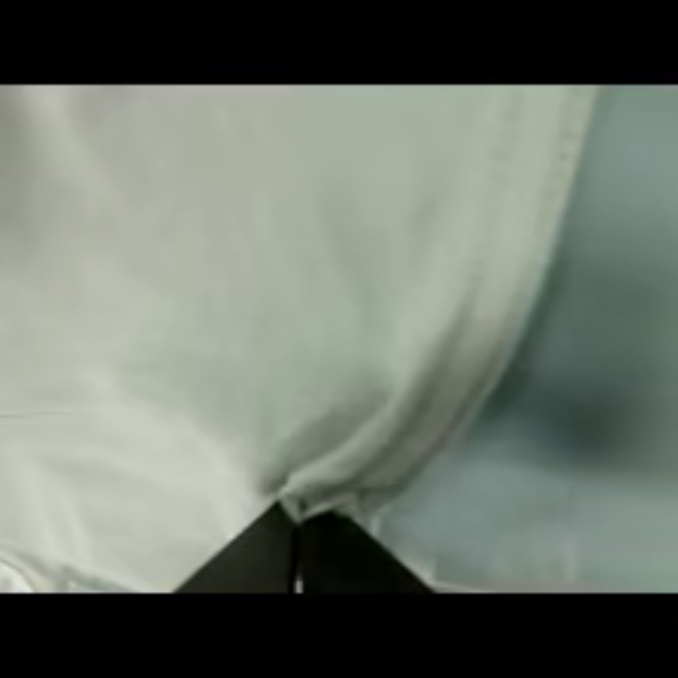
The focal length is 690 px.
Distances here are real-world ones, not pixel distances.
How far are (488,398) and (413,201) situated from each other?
0.045 m

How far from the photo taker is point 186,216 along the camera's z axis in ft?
0.509

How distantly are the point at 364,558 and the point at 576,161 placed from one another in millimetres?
86

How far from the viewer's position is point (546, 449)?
0.147 metres

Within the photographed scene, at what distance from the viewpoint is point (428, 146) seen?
0.121 meters

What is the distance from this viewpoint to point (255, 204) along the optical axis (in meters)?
0.144

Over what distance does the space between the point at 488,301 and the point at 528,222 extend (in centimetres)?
1.7

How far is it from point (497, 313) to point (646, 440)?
38 mm

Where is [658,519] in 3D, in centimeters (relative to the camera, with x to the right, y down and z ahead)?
(7.5, 2.9, 14.3)

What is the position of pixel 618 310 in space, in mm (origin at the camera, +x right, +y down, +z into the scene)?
(57, -12, 122)

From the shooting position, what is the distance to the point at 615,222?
4.47 inches

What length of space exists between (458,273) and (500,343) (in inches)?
0.66

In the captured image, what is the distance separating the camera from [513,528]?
0.543ft

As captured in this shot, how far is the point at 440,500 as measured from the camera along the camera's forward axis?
0.172m

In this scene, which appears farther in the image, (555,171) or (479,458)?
(479,458)

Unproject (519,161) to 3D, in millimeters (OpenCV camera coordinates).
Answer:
(37, -36, 115)

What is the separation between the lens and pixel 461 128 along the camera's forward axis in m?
0.116

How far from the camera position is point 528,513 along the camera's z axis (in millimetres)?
160

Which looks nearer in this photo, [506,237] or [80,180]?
[506,237]

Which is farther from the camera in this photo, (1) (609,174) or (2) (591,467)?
(2) (591,467)

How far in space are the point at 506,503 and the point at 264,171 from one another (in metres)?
0.093
